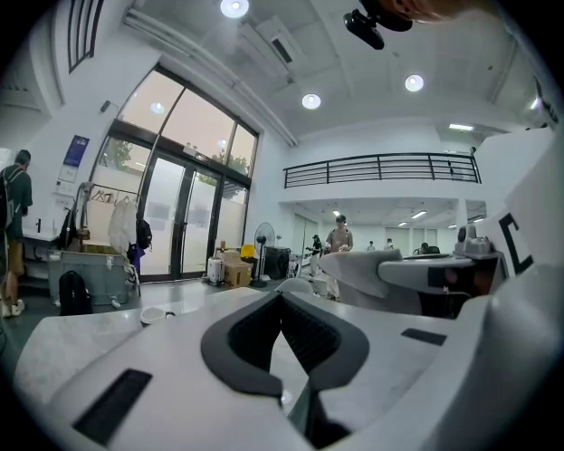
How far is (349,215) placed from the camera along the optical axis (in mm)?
5161

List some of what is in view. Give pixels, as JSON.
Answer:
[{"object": "cup", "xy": [154, 315]}, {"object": "table", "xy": [72, 338]}]

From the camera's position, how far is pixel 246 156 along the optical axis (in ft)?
12.165

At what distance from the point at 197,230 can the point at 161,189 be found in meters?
1.084

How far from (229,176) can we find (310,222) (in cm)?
464.3

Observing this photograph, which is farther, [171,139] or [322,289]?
[322,289]

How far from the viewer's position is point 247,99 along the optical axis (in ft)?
9.406

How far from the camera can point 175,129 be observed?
1.982 m

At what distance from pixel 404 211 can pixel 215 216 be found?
5.391m

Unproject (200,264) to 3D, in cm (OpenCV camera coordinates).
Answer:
(-177.6, 86.4, 267.3)

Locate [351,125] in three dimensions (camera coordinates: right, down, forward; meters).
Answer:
(2.273, -3.246, 3.606)

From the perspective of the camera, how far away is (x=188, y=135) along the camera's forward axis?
2245mm

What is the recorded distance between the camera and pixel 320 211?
5487mm

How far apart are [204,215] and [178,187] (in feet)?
2.590

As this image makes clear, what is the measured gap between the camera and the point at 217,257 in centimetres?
263.3

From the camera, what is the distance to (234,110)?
3.024 metres

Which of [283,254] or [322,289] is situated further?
[283,254]

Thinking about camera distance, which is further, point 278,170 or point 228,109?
point 278,170
